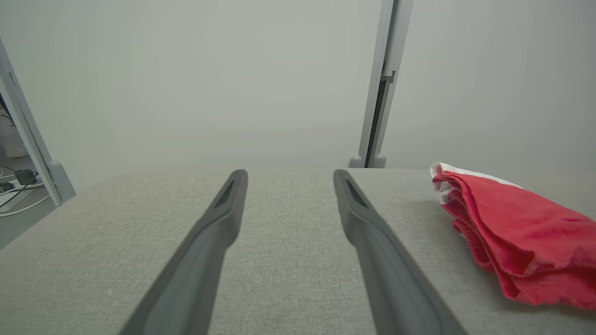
**Question:** Is the spot at pixel (531, 183) set back farther from the camera than the spot at pixel (275, 19)?
**Answer:** No.

**Question:** In this image, which is closer: the spot at pixel (279, 244) or the spot at pixel (442, 78)?
**Answer:** The spot at pixel (279, 244).

**Question:** Tell me how far into the scene the spot at pixel (210, 84) sits, measured from the camera. Answer in cm.
**Answer:** 65.3 cm.

